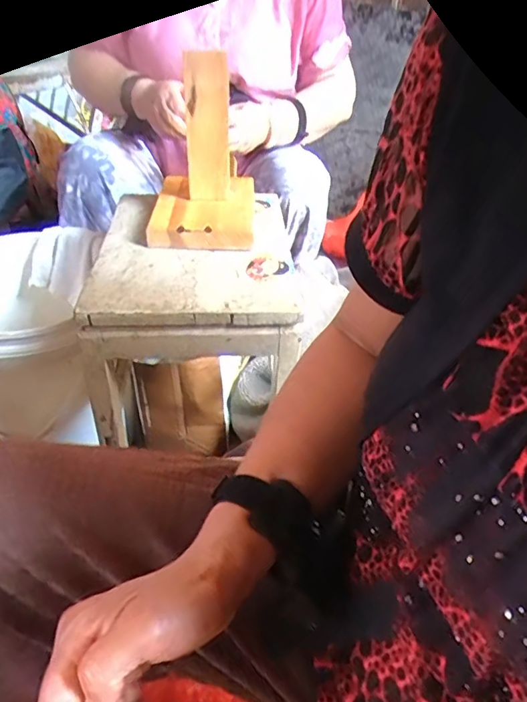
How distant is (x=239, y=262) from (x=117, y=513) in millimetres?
393

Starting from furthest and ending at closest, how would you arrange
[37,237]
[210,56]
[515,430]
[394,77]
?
[394,77] → [37,237] → [210,56] → [515,430]

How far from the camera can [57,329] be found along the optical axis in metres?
0.720

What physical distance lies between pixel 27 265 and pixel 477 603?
2.889 ft

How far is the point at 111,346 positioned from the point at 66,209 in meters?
0.445

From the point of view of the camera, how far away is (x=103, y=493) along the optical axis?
0.369 metres

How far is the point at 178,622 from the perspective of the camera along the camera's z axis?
261 mm

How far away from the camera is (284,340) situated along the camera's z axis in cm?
62.6

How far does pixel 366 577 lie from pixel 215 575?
0.101 metres

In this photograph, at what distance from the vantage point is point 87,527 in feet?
1.158

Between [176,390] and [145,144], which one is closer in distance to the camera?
[176,390]

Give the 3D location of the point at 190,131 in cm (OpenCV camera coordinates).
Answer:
(-10.0, -30.0, 72.7)

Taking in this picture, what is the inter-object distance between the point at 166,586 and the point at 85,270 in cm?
80.6

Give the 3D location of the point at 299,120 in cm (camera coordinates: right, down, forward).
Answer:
(6.6, -42.5, 98.2)

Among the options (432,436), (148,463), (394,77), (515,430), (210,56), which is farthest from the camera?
(394,77)

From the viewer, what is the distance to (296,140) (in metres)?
1.000

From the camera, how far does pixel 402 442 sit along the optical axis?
0.249m

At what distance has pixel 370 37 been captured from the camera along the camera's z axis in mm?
1774

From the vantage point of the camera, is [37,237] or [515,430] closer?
[515,430]

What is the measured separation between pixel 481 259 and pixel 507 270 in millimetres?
16

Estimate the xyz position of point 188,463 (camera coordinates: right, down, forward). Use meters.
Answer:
(-0.058, 0.088, 0.415)

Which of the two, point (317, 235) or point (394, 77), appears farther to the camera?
point (394, 77)

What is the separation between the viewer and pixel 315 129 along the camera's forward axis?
3.410 ft
